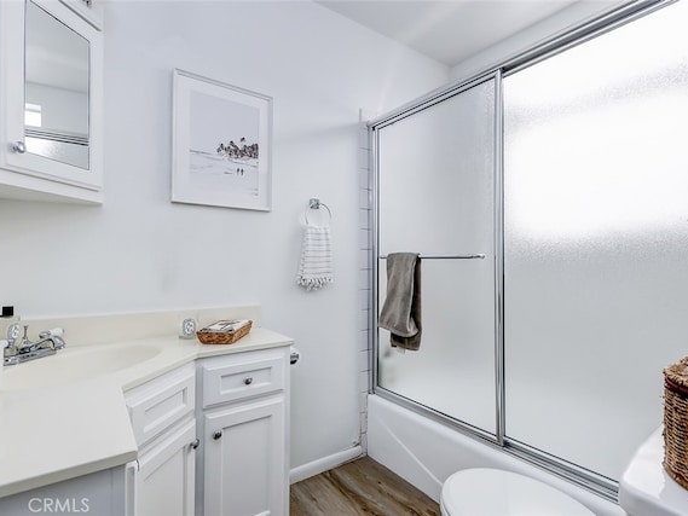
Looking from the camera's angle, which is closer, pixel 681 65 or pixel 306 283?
pixel 681 65

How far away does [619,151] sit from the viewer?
135 cm

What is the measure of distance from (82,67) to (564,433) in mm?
2327

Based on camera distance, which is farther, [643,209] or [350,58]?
[350,58]

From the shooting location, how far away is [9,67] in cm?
102

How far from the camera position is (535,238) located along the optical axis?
5.08 ft

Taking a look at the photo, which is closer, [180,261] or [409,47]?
[180,261]

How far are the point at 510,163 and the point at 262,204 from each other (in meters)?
1.17

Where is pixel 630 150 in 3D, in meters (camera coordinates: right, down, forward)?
(1.02, -0.38, 1.32)

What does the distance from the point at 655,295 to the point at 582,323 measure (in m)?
0.27

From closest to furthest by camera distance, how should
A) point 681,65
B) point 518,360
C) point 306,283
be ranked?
point 681,65 < point 518,360 < point 306,283

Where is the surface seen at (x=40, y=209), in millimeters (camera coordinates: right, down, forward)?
(-1117, -177, 1332)

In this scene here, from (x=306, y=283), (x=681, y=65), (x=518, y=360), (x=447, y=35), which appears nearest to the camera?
(x=681, y=65)

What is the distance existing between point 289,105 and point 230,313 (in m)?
1.13

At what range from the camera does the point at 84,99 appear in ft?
4.39

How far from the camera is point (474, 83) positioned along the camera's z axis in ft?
5.69

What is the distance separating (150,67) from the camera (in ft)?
5.11

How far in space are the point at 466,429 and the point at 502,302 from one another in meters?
0.62

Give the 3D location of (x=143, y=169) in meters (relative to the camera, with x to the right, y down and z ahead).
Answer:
(-0.85, -0.37, 1.54)

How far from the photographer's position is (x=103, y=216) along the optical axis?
57.2 inches

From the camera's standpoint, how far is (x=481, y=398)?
1.72 metres

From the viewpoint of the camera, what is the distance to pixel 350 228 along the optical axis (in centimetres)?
221

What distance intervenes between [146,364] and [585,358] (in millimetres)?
1601
